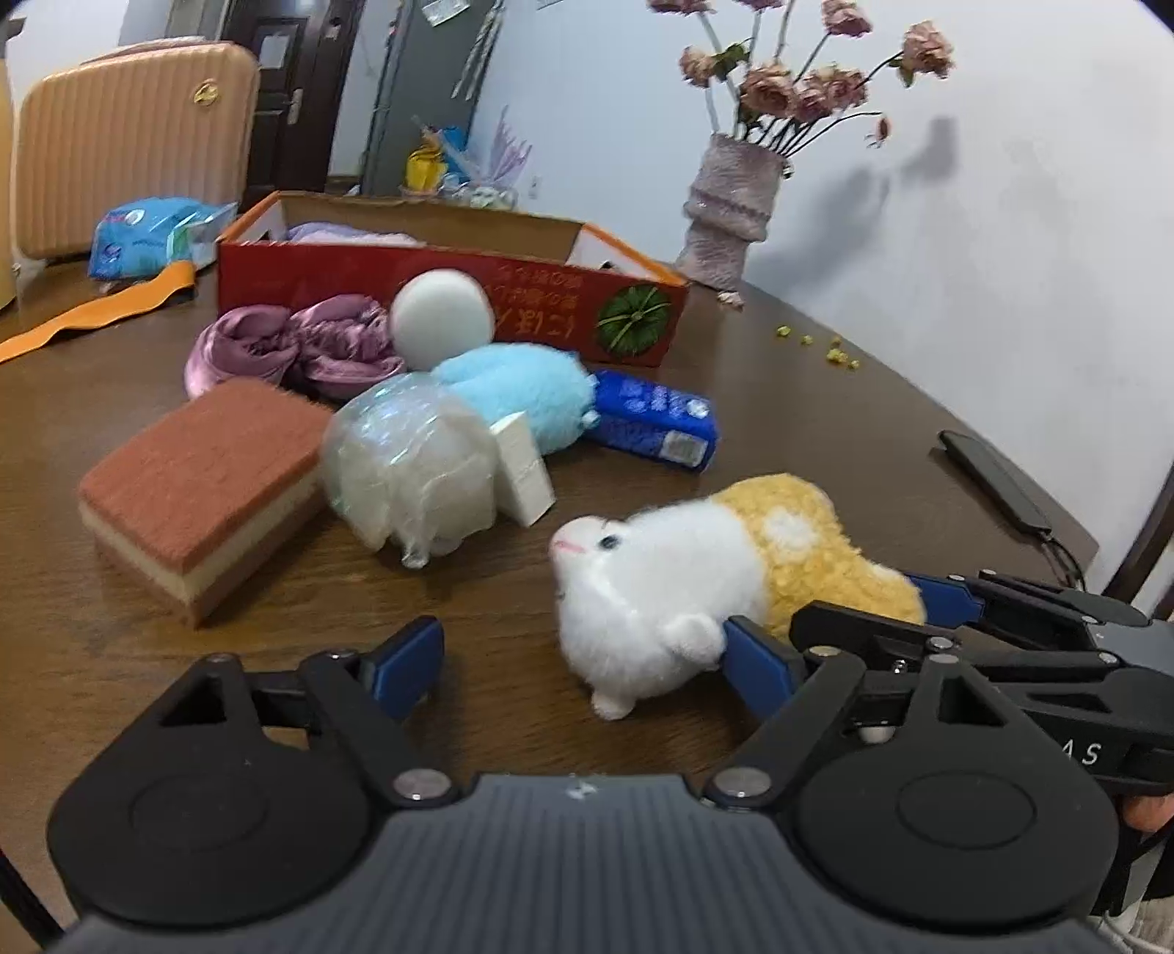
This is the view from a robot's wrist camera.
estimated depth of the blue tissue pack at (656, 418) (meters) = 0.289
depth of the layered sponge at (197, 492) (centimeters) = 14.8
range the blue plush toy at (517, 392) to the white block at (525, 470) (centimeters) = 5.4
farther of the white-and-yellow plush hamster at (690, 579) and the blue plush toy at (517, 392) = blue plush toy
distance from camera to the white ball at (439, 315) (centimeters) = 29.5
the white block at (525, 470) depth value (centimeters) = 22.6
